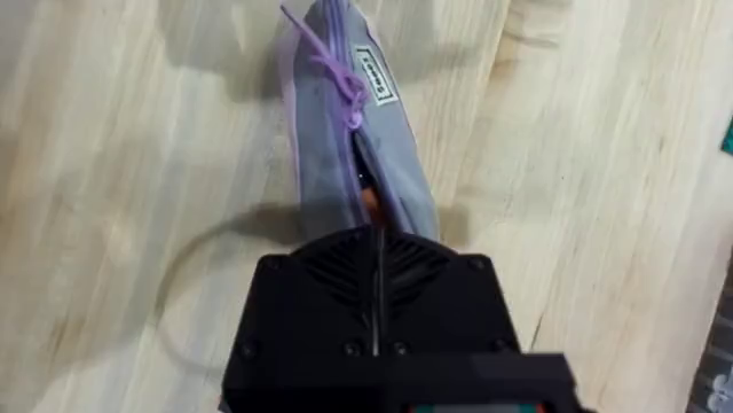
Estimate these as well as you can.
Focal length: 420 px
The camera depth at the small white label at (375, 76) is 23.9 cm.
Looking through the camera, the surface at (509, 397) is about 10.0 cm away.
The small white label at (375, 76) lies at a distance from the surface at (166, 351) of about 24.3 cm.
The depth of the surface at (188, 340) is 30.3 cm.
From the look of it, the surface at (640, 356) is 33.1 cm from the camera.
